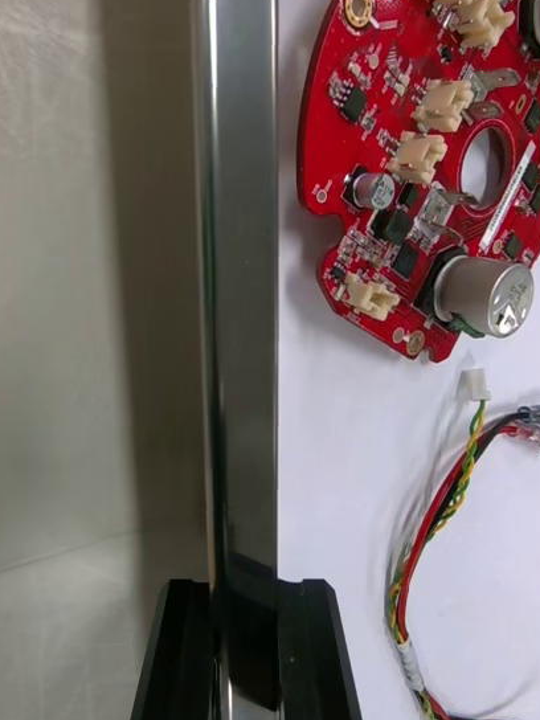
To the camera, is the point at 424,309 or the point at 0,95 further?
the point at 424,309

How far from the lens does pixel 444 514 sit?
143 millimetres

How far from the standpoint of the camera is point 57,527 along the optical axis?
98mm

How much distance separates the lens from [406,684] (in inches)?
6.65

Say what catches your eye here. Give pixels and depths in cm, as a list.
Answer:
- board (440, 143): 9.4 cm

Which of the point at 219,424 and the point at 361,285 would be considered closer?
the point at 219,424

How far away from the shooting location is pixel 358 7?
0.085 meters

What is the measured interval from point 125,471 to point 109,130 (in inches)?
2.48

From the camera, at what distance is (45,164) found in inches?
3.21

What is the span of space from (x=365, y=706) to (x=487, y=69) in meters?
0.174

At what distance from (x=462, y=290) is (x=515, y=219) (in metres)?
0.033

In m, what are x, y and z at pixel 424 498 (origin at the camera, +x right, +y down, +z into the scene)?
(0.043, 0.039, 0.149)

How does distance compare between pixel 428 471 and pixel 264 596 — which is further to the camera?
pixel 428 471

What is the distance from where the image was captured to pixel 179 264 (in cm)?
9.7

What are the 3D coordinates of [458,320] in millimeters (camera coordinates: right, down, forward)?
(41, -9, 115)

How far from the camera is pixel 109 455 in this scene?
10.0cm

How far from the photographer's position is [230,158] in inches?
2.55

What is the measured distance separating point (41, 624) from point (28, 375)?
51mm
